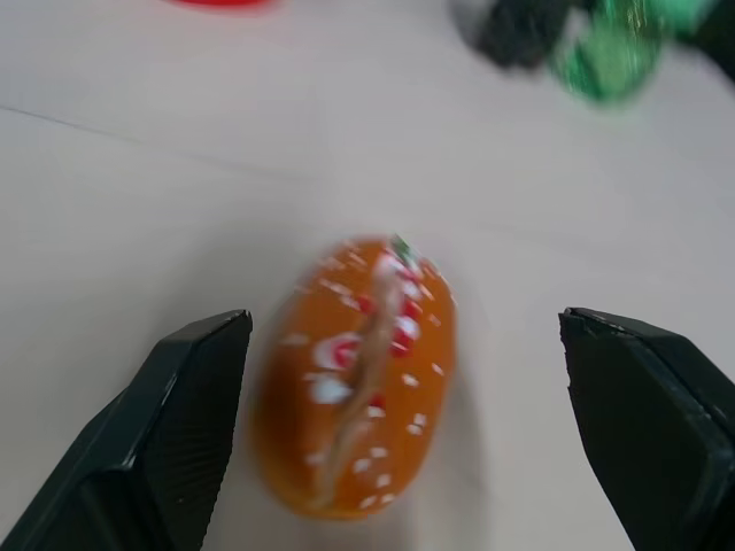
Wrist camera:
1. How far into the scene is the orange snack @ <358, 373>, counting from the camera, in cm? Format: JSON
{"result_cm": 10.9}
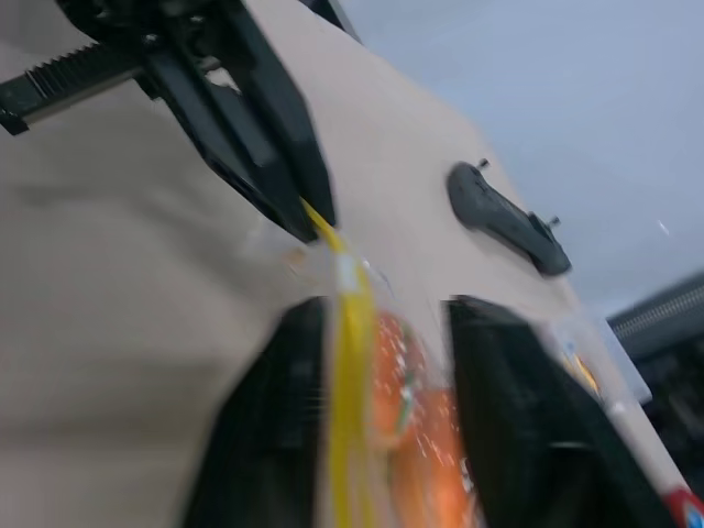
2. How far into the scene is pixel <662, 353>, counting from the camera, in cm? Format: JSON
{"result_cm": 80.3}
